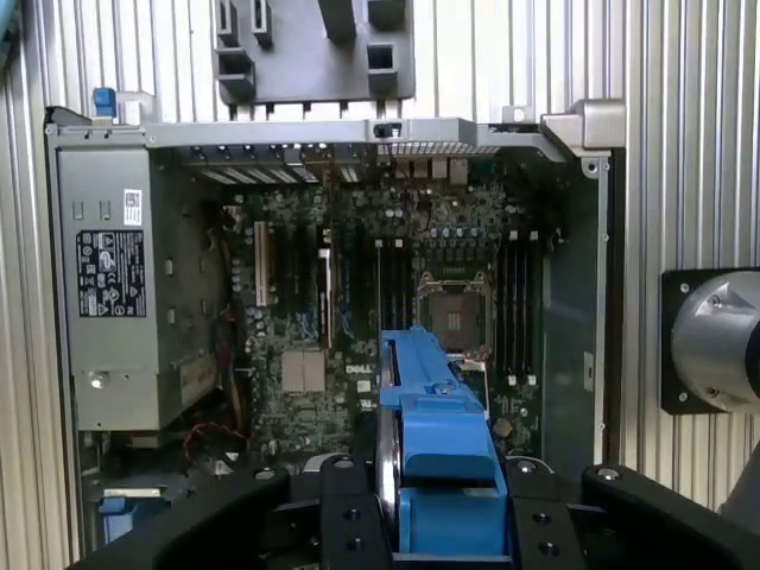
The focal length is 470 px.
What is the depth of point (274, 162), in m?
0.371
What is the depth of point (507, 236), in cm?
47.7
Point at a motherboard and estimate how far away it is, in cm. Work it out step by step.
Position in the image: (412, 238)
Edge pixels: (232, 306), (541, 301)
Apparent span = √((541 - 232)² + (306 - 301)²) = 309 px
Real span ≈ 32.1 cm
Distance = focal length × real span / apparent span = 470 × 32.1 / 309 = 48.8 cm
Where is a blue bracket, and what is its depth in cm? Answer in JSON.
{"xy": [453, 517], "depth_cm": 9.3}
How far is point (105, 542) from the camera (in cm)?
36.5
